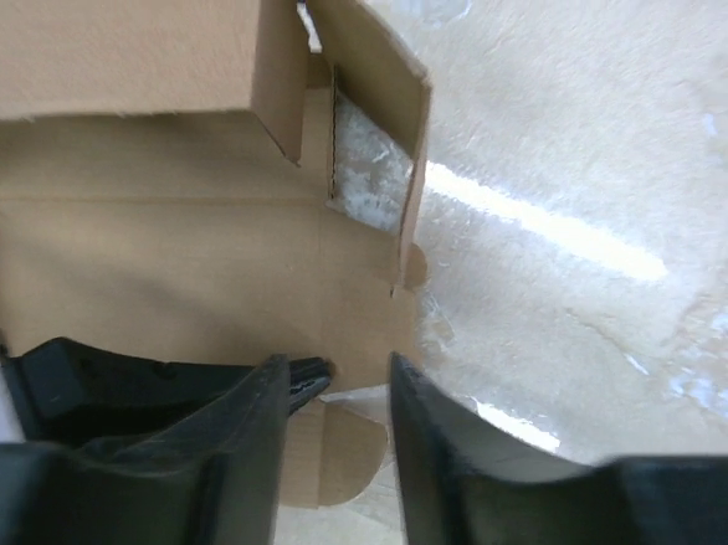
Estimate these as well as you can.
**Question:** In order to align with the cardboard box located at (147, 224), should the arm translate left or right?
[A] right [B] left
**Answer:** B

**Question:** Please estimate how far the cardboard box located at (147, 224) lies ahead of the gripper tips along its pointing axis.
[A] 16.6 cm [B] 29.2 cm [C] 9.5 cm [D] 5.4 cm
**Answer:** C

